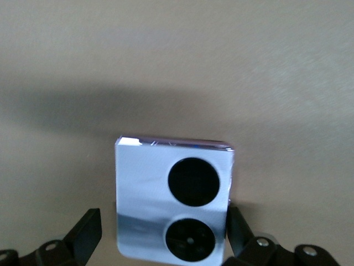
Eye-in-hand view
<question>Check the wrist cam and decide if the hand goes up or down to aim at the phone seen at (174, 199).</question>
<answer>up</answer>
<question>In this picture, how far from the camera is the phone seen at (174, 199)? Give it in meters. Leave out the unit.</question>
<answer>0.135</answer>
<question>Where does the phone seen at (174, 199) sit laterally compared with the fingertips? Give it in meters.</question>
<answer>0.008 to the right</answer>
